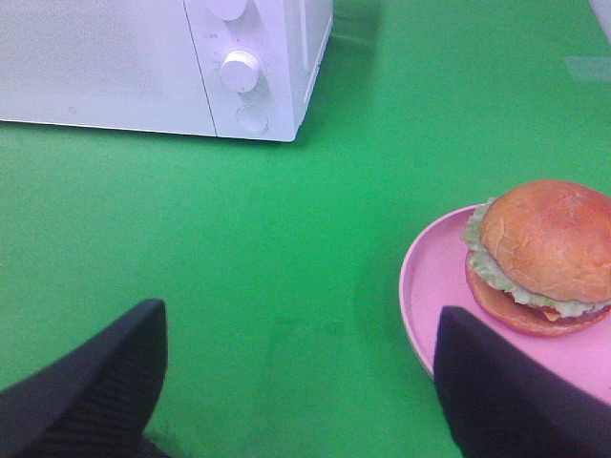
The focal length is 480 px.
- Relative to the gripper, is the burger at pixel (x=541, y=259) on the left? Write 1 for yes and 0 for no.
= 0
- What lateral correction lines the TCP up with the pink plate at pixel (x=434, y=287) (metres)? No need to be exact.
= 0.11 right
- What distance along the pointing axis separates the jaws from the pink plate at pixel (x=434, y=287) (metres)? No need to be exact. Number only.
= 0.24
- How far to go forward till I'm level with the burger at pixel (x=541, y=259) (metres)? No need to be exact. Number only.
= 0.17
